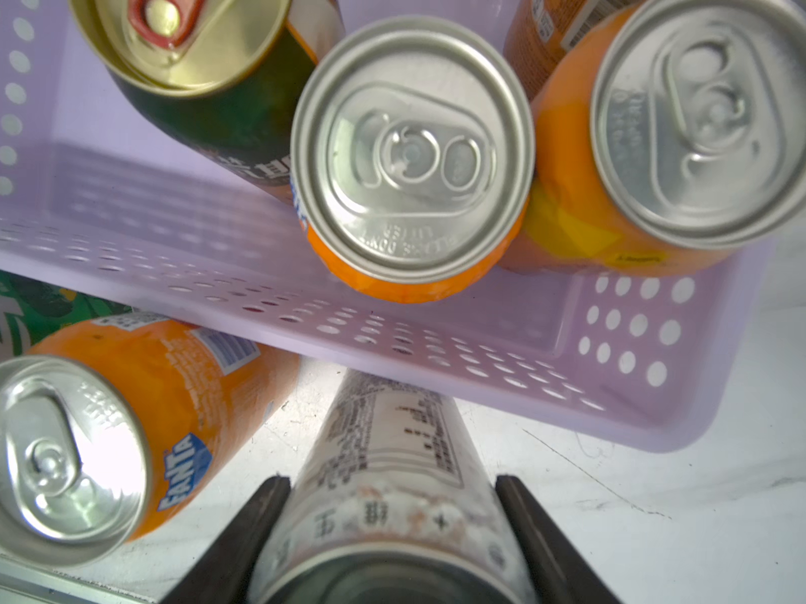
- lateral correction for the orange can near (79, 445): left
